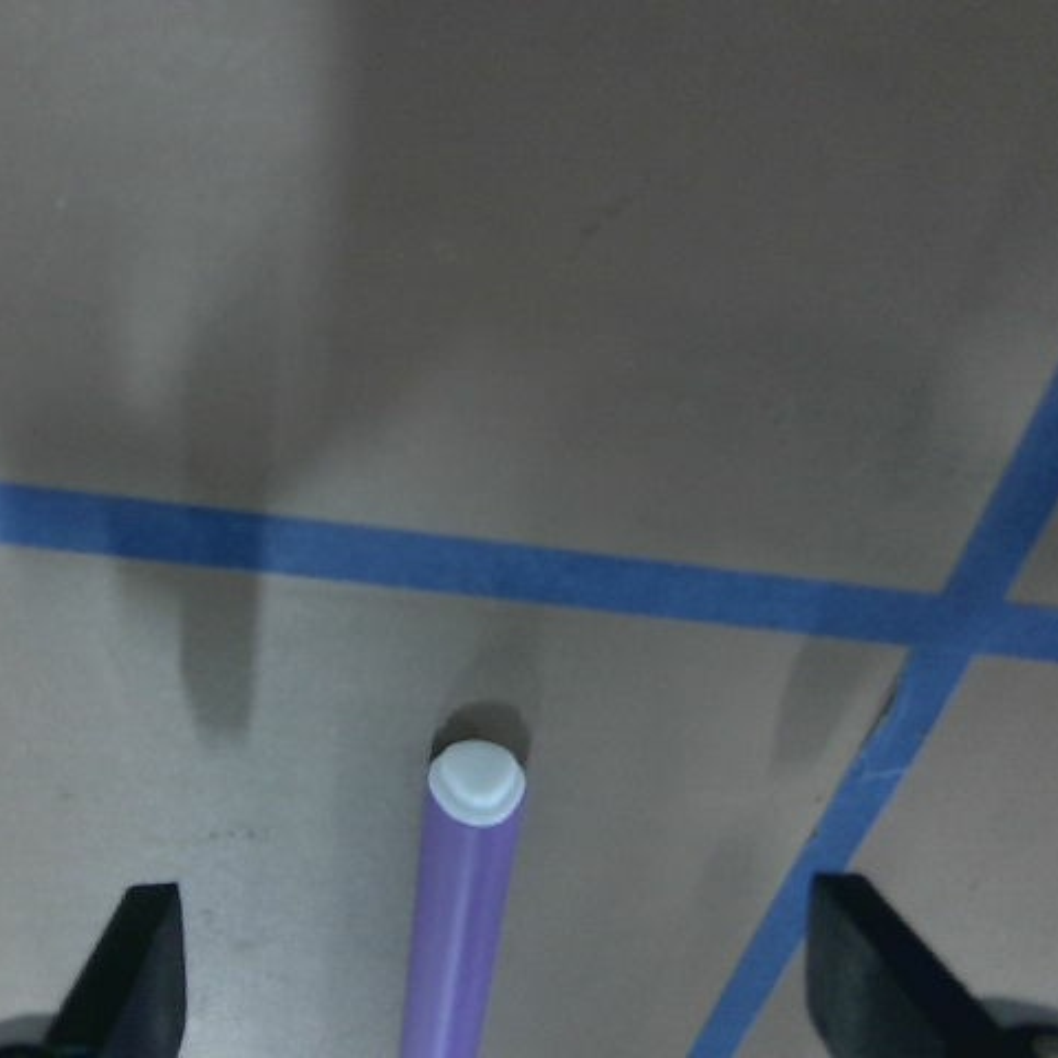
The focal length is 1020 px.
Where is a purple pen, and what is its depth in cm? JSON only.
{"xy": [474, 781], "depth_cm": 16.7}
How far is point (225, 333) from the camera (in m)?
0.137
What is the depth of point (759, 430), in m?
0.146
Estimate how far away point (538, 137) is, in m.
0.124
